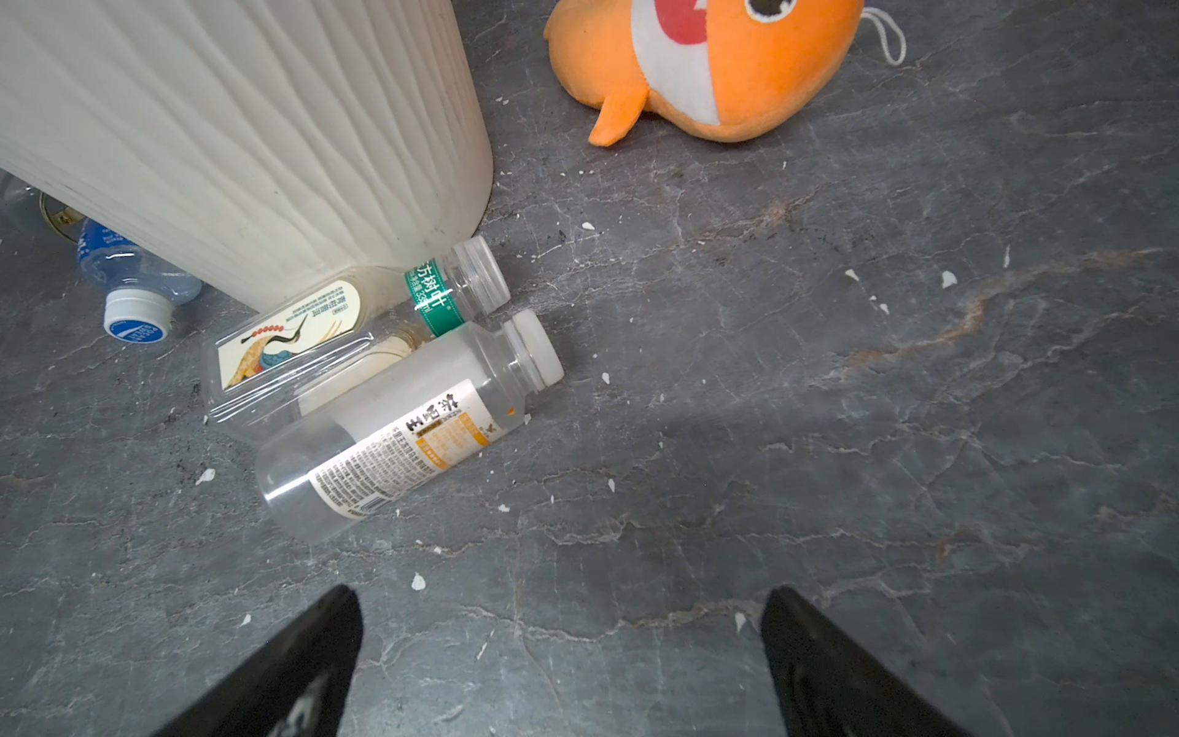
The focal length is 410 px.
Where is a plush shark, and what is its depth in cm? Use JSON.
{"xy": [714, 64], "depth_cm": 22.2}
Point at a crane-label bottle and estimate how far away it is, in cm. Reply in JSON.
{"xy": [299, 348], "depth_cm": 20.8}
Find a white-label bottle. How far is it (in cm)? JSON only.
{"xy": [395, 434], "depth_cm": 18.9}
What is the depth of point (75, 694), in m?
0.224
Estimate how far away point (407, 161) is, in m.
0.218
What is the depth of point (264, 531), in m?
0.240
